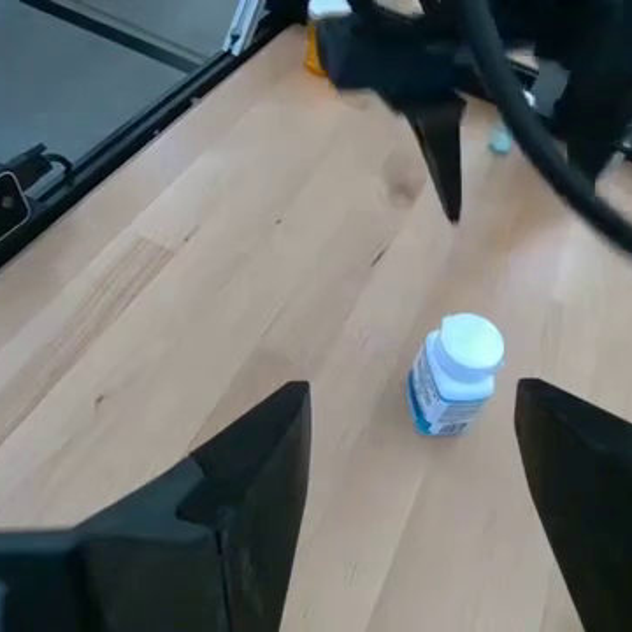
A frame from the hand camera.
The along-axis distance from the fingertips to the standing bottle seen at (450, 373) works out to 210mm.
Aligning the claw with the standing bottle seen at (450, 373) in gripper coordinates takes 38mm right and 98mm down.
